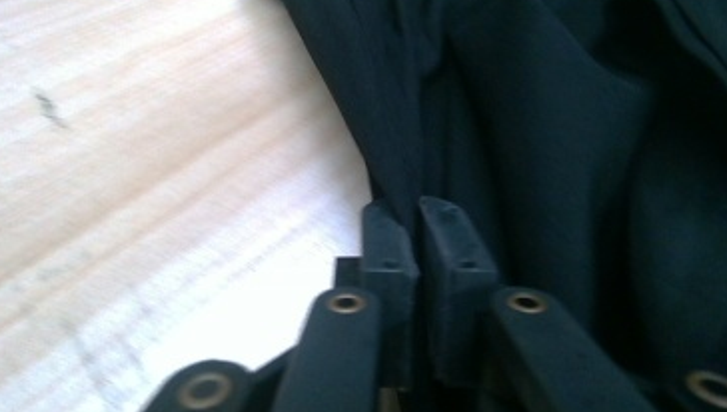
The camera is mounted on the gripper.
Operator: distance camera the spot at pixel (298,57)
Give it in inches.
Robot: 6
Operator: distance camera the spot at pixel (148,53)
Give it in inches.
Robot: 6
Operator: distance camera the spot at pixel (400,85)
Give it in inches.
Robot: 5
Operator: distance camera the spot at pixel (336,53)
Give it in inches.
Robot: 5
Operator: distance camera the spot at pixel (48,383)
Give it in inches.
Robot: 4
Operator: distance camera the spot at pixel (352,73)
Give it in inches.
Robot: 5
